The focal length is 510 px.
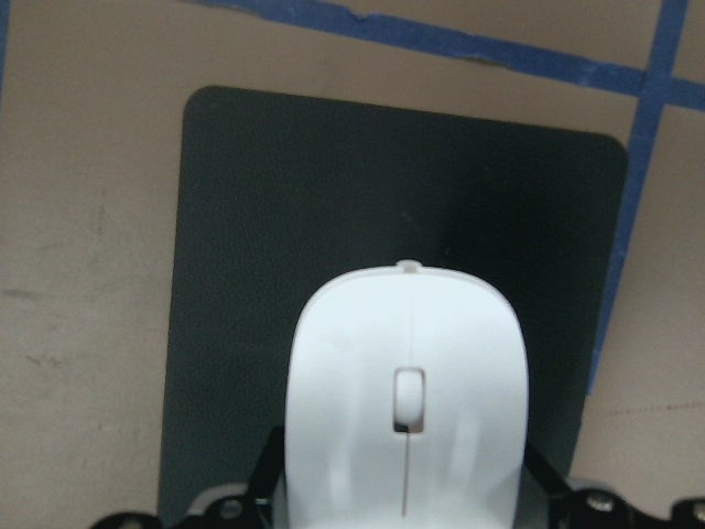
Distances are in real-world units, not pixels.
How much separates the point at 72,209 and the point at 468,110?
5.93 inches

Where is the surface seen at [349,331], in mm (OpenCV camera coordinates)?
(-2, 18, 129)

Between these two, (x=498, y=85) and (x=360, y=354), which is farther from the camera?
(x=498, y=85)

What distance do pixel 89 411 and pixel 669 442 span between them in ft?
0.769

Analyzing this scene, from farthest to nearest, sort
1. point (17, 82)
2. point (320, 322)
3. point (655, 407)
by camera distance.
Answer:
point (655, 407)
point (17, 82)
point (320, 322)

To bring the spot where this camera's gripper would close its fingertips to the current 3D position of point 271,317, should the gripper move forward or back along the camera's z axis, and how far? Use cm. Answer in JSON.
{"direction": "forward", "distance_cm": 3.6}

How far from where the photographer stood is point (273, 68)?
7.21 inches

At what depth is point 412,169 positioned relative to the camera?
190 millimetres

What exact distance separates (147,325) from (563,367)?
0.164m

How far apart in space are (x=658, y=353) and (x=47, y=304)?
239 millimetres

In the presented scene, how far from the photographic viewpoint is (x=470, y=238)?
0.194 meters

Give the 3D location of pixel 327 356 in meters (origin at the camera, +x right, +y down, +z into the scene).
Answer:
(-0.008, 0.024, 0.130)

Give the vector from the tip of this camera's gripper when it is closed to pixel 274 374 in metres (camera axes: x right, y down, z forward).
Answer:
(-0.044, -0.016, 0.039)

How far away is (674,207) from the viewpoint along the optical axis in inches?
7.72

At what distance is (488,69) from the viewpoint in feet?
0.611

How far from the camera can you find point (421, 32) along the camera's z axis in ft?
0.602

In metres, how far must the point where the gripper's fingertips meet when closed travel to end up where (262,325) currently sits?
0.069

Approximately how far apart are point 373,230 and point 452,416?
82 millimetres

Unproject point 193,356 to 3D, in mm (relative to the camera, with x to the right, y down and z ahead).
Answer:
(-64, 37, 196)

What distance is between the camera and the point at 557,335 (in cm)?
20.1

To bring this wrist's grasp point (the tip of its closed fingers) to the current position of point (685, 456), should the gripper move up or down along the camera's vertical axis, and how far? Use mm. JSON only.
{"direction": "down", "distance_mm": 22}

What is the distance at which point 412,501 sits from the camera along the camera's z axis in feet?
0.437

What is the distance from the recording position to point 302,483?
133 millimetres

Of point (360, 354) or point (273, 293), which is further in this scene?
point (273, 293)

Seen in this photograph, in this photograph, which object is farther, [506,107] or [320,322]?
[506,107]

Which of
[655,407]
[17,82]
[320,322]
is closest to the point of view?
[320,322]

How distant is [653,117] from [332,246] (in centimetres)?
13.1
